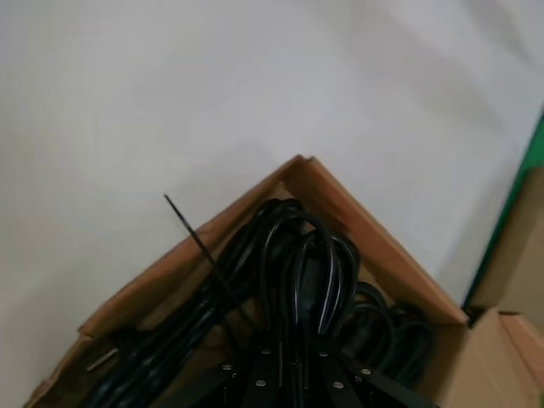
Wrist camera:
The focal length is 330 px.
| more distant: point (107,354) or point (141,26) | Point (141,26). |
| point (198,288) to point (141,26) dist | 228mm. |
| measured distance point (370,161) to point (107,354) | 277mm. |
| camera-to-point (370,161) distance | 337mm. |
